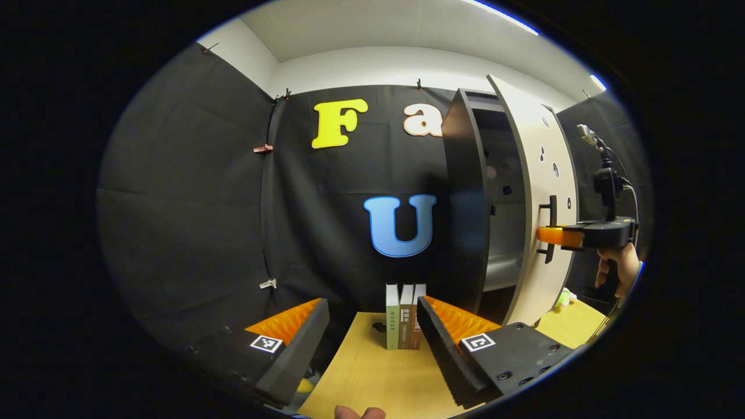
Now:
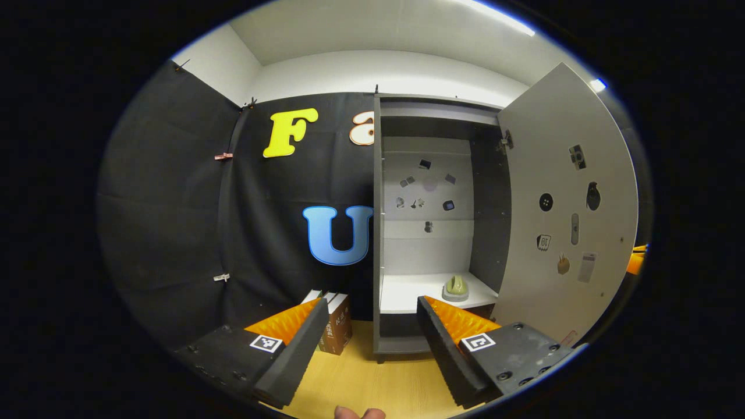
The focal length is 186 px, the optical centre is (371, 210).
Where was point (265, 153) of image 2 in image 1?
[314, 144]
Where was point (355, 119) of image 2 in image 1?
[405, 110]
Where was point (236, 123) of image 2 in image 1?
[272, 115]
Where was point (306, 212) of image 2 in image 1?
[367, 203]
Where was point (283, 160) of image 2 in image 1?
[335, 151]
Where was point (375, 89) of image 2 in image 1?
[417, 83]
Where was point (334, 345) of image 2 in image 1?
[418, 339]
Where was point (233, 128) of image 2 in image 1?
[269, 120]
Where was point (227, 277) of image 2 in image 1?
[274, 283]
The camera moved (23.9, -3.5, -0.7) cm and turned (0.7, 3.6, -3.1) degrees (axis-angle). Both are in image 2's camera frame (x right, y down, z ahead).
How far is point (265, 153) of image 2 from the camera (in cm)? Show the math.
Match in image 1: (314, 144)
Lens distortion: too large to triangulate
Estimated depth: about 82.1 cm
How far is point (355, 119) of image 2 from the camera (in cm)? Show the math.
Match in image 1: (405, 110)
Lens distortion: too large to triangulate
Estimated depth: about 85.1 cm
